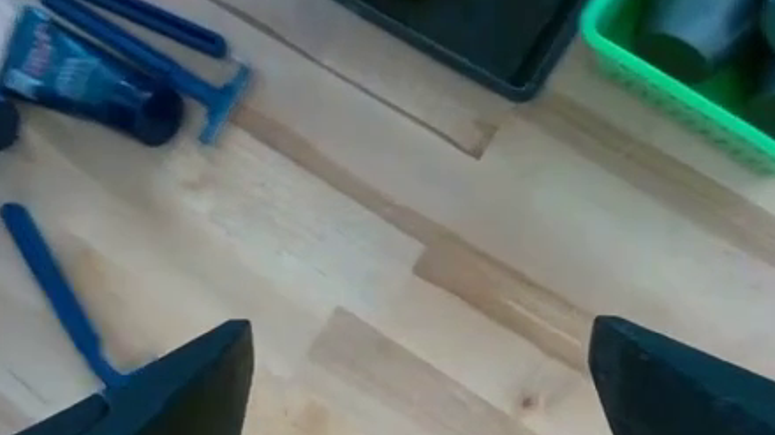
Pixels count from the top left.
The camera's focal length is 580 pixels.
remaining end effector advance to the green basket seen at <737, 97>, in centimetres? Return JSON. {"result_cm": 13.5}
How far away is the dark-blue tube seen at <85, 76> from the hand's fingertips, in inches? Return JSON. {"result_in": 9.0}
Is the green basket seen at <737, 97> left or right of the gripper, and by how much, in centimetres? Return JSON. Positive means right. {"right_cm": 12.8}
